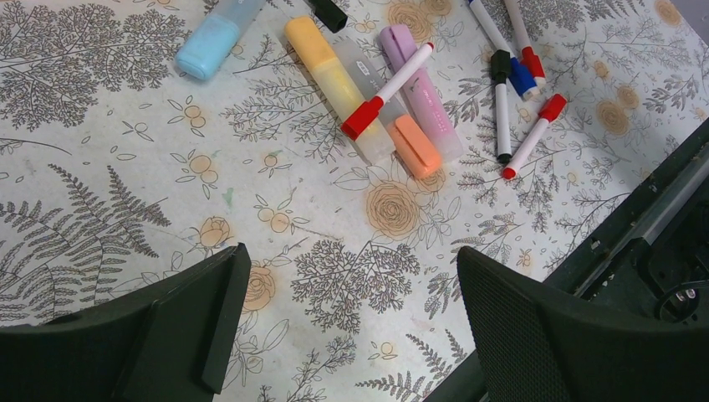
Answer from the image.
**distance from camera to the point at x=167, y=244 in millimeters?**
around 204 millimeters

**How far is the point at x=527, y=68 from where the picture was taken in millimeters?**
around 321 millimeters

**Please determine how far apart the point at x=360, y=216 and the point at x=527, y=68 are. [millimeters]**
around 214 millimeters

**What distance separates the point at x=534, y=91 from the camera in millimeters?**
around 312 millimeters

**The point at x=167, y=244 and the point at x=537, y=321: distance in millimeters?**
around 192 millimeters

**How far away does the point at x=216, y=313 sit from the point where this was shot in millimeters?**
around 113 millimeters

